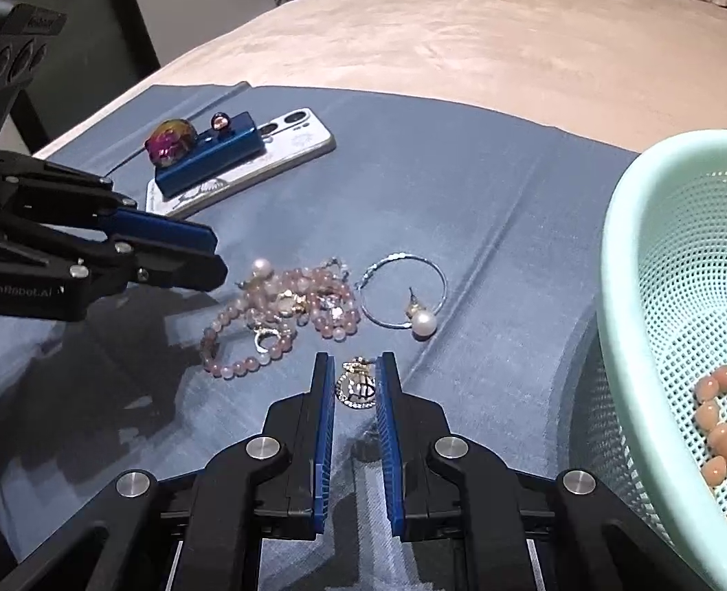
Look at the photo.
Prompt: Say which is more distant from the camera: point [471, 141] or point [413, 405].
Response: point [471, 141]

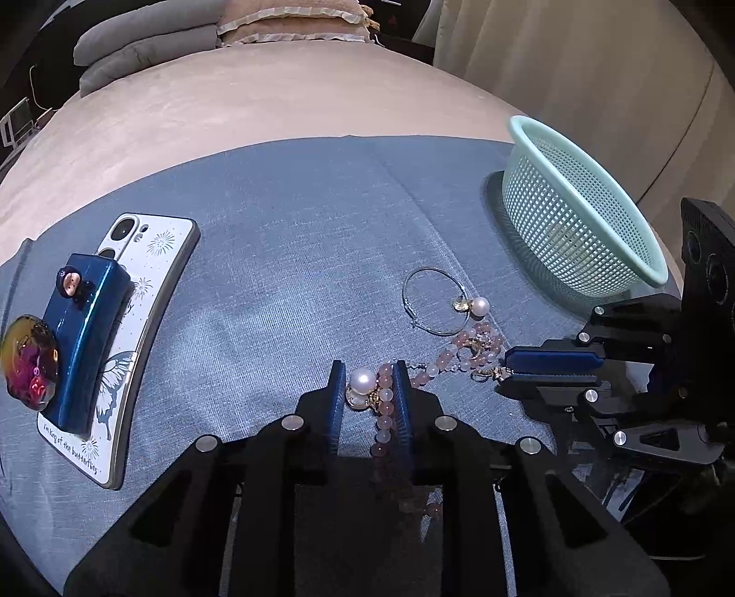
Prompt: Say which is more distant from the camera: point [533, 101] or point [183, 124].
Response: point [533, 101]

